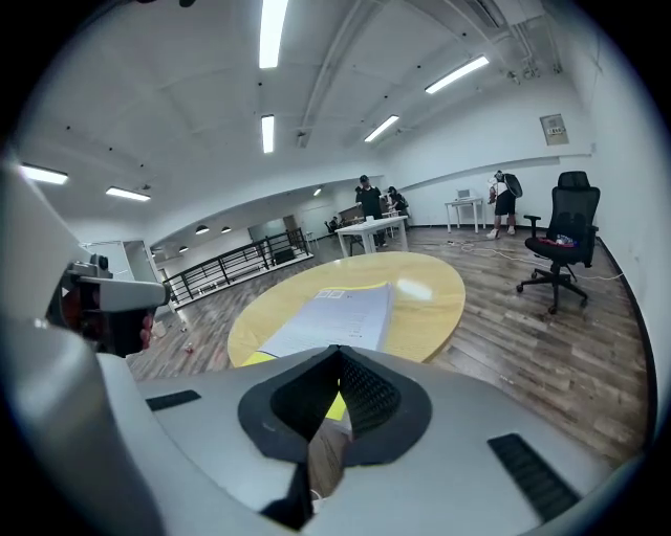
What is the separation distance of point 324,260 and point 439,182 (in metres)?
3.95

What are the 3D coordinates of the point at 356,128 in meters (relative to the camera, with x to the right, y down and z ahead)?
(0.495, -4.056, 3.585)

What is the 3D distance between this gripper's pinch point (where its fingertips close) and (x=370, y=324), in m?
0.13

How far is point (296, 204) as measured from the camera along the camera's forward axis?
566.9cm

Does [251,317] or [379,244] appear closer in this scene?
[251,317]

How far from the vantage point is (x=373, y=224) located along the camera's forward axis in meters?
1.60

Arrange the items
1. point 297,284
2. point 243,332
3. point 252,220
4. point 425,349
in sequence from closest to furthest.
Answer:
point 425,349 < point 243,332 < point 297,284 < point 252,220

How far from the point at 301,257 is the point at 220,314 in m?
3.04

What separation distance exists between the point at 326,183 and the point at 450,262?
4212mm

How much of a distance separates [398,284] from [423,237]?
3.98 m

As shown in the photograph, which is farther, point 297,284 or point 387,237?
point 387,237

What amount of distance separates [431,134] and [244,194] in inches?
212.03

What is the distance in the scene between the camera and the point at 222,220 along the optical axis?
4.92m

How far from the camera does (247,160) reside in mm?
3549

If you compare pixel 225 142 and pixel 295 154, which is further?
pixel 295 154

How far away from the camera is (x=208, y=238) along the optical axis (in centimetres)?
487.7

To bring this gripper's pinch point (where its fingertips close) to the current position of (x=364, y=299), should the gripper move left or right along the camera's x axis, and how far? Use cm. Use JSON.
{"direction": "right", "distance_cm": 5.2}

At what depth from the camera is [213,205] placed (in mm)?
3519

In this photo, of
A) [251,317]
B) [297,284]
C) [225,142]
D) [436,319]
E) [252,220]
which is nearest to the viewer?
[436,319]

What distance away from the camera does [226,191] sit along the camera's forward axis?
3.57 meters

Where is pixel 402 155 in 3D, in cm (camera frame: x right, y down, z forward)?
(203.1, -376.1, 428.7)

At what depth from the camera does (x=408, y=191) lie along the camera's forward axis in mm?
4827

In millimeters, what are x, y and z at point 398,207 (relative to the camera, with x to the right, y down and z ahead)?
(1826, -1944, 4518)

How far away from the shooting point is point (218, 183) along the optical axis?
3.41 meters

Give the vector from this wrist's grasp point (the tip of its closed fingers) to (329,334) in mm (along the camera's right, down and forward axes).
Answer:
(-7, 41, 118)

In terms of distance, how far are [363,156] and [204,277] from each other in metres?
6.66

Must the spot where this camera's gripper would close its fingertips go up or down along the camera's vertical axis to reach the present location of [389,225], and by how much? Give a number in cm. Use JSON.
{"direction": "up", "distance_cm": 54.3}
